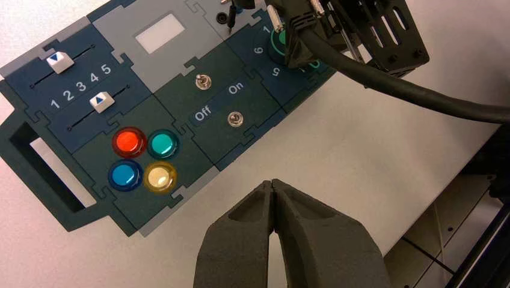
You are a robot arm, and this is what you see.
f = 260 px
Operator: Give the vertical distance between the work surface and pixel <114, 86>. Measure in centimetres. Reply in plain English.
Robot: Its height is 8.7 centimetres.
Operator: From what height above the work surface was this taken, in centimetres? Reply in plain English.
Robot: It's 37.0 centimetres up.
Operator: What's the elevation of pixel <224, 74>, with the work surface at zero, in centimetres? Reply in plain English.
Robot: It's 8.7 centimetres up.
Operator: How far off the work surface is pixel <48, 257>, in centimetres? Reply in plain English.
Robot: It's 0.0 centimetres up.
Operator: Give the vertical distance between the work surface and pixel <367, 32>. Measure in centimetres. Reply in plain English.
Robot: It's 22.1 centimetres up.
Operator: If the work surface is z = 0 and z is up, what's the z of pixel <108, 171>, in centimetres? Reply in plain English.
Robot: Its height is 8.8 centimetres.
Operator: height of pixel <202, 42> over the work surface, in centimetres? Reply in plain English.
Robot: It's 8.7 centimetres up.
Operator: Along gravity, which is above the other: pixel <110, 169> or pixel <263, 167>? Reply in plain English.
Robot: Pixel <110, 169> is higher.
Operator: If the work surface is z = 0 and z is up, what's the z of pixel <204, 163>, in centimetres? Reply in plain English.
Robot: Its height is 8.7 centimetres.
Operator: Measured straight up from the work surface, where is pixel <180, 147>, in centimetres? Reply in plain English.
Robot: Its height is 8.7 centimetres.
